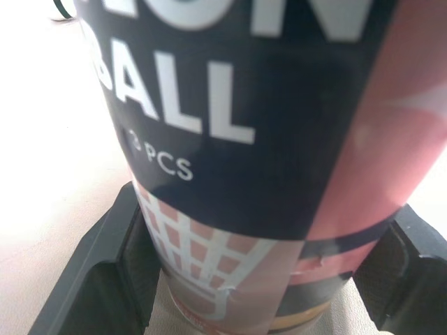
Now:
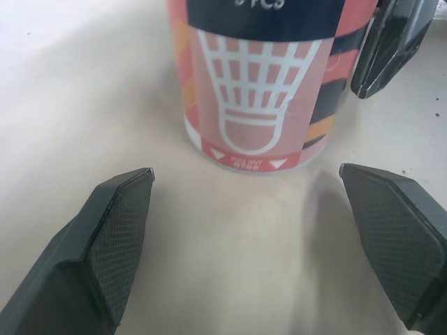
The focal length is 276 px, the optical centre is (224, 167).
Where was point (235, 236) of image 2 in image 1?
out of view
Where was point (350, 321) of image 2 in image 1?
out of view
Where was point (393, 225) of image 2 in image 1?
on the gripper
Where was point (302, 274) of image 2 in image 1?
out of view
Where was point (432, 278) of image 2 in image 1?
on the gripper
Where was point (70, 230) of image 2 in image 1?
on the gripper
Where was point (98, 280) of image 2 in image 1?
on the gripper
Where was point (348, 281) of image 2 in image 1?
out of view
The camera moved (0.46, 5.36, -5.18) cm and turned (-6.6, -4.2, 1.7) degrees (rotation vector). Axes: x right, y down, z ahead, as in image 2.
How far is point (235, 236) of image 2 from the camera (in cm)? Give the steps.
Match in image 1: out of view, so can't triangulate
Estimated depth ≈ 9.4 cm
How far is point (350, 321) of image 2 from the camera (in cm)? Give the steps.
Match in image 1: out of view, so can't triangulate
Estimated depth ≈ 7.7 cm
